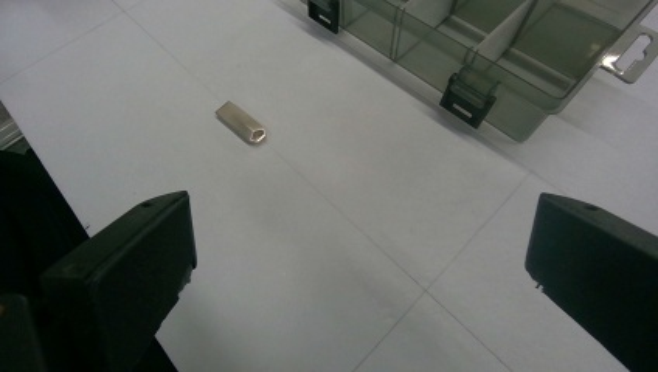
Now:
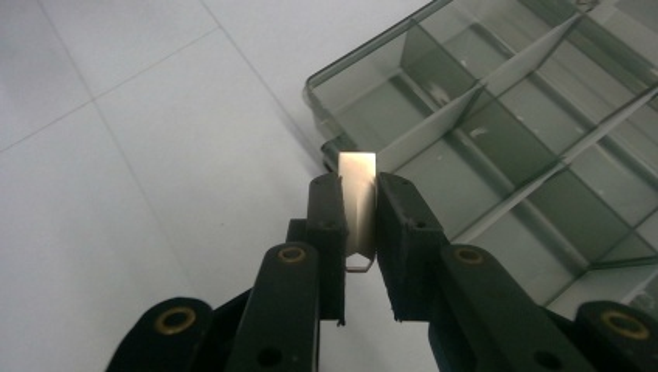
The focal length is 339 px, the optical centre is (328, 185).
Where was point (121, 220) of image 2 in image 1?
[159, 76]
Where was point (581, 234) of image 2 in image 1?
[494, 21]
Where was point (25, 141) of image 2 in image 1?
[73, 42]
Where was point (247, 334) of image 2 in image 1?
on the gripper
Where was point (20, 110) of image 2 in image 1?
[66, 25]
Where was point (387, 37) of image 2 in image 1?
out of view
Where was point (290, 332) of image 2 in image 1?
on the gripper
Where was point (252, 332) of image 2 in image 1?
on the gripper
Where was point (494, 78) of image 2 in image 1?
out of view
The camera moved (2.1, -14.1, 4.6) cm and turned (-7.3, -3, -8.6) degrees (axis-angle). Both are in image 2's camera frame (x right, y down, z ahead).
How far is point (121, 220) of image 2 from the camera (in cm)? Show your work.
In image 1: (159, 76)
Lens distortion: small
Without the rotation = (159, 76) rotated by (7.3, 3, 8.6) degrees = (194, 5)
Disparity in y = 5 - 220 = -215 px
Pixels from centre = 5 - 185 = -180 px
Depth = (focal length · move down - pixels from centre · move ahead) / disparity = (339 · (-14.1) - (-180) · 4.6) / (-215) = (-4779.9 - (-828)) / (-215) = -3951.9 / (-215) = 18.4 cm
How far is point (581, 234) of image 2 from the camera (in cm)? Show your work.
In image 1: (494, 21)
Lens distortion: small
Without the rotation = (494, 21) rotated by (7.3, 3, 8.6) degrees = (558, -10)
Disparity in y = -10 - 234 = -244 px
Pixels from centre = -10 - 185 = -195 px
Depth = (focal length · move down - pixels from centre · move ahead) / disparity = (339 · (-14.1) - (-195) · 4.6) / (-244) = (-4779.9 - (-897)) / (-244) = -3882.9 / (-244) = 15.9 cm
